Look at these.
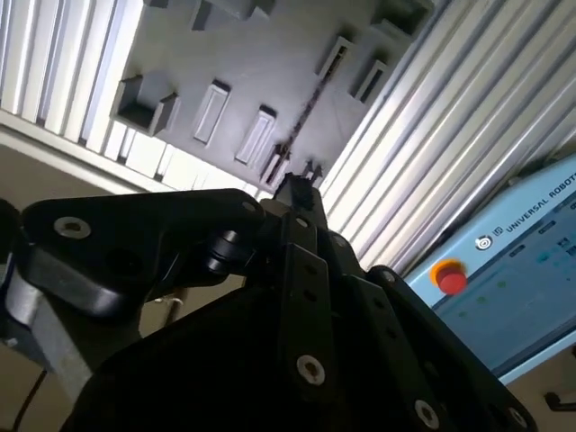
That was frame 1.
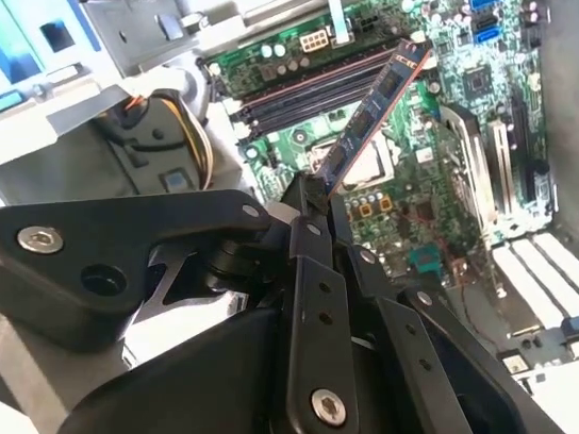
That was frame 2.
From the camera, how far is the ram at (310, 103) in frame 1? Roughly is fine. about 0.32 m
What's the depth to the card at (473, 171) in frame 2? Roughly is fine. about 0.29 m
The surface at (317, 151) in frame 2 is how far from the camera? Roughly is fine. about 0.36 m
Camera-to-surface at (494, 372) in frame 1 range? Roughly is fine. about 0.46 m
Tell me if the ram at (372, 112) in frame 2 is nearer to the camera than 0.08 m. no
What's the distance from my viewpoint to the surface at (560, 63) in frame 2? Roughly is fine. about 0.30 m
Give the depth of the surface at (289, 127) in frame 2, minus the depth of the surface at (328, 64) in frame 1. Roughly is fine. 0.05 m
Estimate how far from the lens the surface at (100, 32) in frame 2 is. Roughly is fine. about 0.19 m
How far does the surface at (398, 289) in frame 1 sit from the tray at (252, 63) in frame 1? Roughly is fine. about 0.26 m
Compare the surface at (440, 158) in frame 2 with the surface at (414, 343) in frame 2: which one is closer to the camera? the surface at (414, 343) in frame 2
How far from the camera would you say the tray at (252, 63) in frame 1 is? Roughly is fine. about 0.31 m
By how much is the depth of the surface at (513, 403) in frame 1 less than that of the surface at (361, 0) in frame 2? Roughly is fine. 0.23 m
